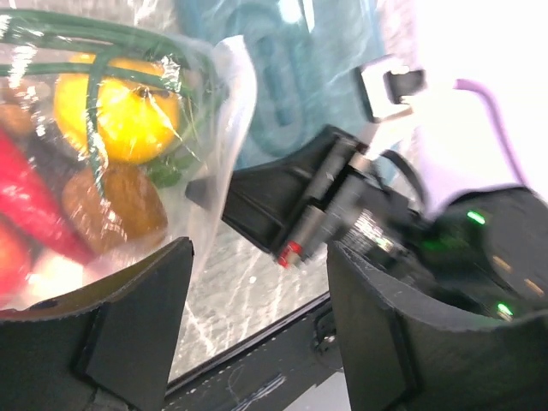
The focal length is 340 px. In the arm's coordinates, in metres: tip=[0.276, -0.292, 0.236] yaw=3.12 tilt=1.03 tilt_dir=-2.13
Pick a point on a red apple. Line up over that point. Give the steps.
Red apple: at (14, 247)
Spot straight below the gripper: (161, 225)
Offset right in the picture ≈ -0.083 m
Offset up in the picture ≈ -0.010 m
Picture right, in the arm's axes = (cos(yaw), sin(yaw)) = (cos(3.12), sin(3.12)) = (-1.000, 0.022)
Picture up, in the arm's axes = (-sin(yaw), cos(yaw)) = (-0.022, -1.000)
Move = offset right * picture right + offset up * picture up = -0.083 * (-1.000, 0.022) + (-0.010) * (-0.022, -1.000) = (0.083, 0.008) m
New position = tip + move = (0.276, -0.292) + (0.083, 0.008) = (0.359, -0.284) m
Distance to move = sqrt(0.083^2 + 0.008^2) = 0.083 m
Lined up already (within 0.02 m)? 0.083 >= 0.02, so no
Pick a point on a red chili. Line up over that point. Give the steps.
Red chili: at (27, 201)
Spot straight below the gripper: (161, 225)
Offset right in the picture ≈ -0.076 m
Offset up in the picture ≈ 0.017 m
Picture right, in the arm's axes = (cos(yaw), sin(yaw)) = (cos(3.12), sin(3.12)) = (-1.000, 0.022)
Picture up, in the arm's axes = (-sin(yaw), cos(yaw)) = (-0.022, -1.000)
Move = offset right * picture right + offset up * picture up = -0.076 * (-1.000, 0.022) + 0.017 * (-0.022, -1.000) = (0.076, -0.019) m
New position = tip + move = (0.276, -0.292) + (0.076, -0.019) = (0.352, -0.311) m
Distance to move = sqrt(0.076^2 + (-0.019)^2) = 0.078 m
Lined up already (within 0.02 m)? 0.078 >= 0.02, so no
